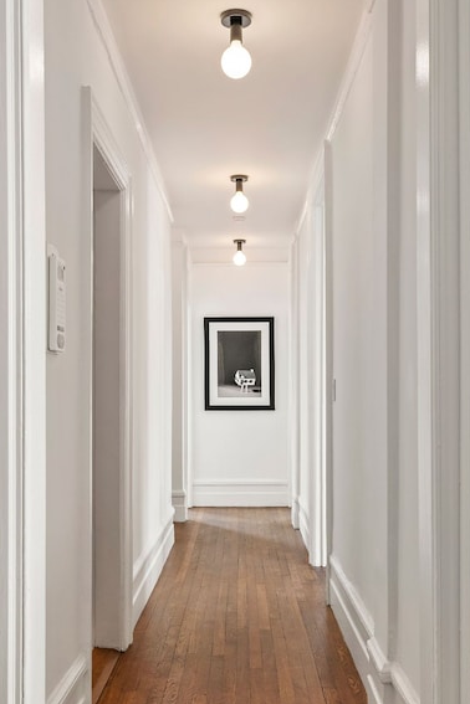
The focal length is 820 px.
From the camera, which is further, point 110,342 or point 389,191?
point 110,342

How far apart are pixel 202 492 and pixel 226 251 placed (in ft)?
7.68

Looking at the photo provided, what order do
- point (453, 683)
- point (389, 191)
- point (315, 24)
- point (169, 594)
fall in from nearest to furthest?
point (453, 683), point (389, 191), point (315, 24), point (169, 594)

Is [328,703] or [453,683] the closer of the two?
[453,683]

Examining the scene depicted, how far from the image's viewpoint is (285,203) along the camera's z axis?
621 cm

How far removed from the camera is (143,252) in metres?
4.48

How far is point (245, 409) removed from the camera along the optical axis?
8.01 metres

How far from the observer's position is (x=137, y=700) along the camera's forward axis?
2847 millimetres

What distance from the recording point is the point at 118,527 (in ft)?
11.0

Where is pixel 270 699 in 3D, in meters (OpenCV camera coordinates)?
(0.12, 1.23, 2.85)

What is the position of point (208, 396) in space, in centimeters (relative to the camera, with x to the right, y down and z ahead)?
(-26, 44, 801)

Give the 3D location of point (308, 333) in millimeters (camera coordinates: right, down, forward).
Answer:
(533, -131, 5936)

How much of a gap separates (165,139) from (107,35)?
1.50 meters

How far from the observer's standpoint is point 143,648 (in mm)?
3452

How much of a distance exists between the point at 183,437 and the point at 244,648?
3.83m

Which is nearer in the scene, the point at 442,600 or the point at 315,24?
the point at 442,600

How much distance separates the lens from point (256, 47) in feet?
11.4

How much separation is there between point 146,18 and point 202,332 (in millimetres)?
5015

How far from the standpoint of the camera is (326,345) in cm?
435

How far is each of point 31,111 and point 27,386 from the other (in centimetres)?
56

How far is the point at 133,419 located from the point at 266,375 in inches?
167

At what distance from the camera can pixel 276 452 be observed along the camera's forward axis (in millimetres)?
7982

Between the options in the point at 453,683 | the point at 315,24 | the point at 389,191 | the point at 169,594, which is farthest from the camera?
the point at 169,594
